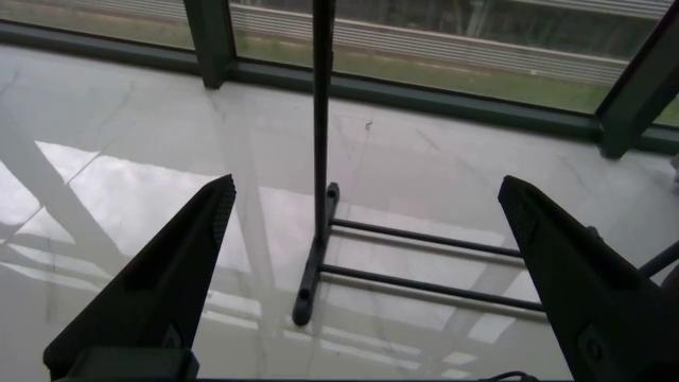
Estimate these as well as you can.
The spot at pixel <639, 117> is at a depth of 1107 millimetres.
From the viewpoint of this photo, the spot at pixel <492, 202> is 1035 millimetres away.
Between the spot at pixel <381, 295> and the spot at pixel <71, 168>, the one closer to the camera is the spot at pixel <381, 295>.
In camera coordinates, the spot at pixel <103, 152> has a depth of 1082 millimetres.
By my estimate, the spot at pixel <236, 146> is 1141 millimetres from the camera.
Seen from the camera, the spot at pixel <588, 50> lies at a depth of 1145 millimetres.
